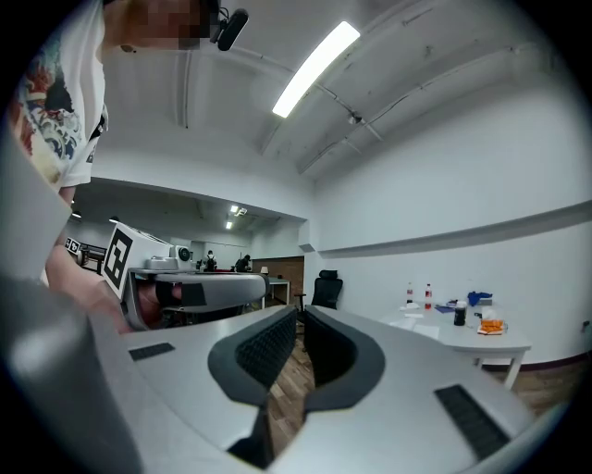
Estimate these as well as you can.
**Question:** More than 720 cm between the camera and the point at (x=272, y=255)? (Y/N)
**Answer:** N

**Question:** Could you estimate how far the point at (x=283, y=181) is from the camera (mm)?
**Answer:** Looks like 2712 mm.

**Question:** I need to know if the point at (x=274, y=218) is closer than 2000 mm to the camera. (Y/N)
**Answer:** N

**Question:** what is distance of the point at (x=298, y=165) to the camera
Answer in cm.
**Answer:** Its depth is about 294.1 cm.

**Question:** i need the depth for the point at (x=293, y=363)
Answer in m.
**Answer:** It's roughly 1.375 m from the lens.

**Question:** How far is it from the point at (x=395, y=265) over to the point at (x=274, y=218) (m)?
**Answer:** About 4.147 m apart.

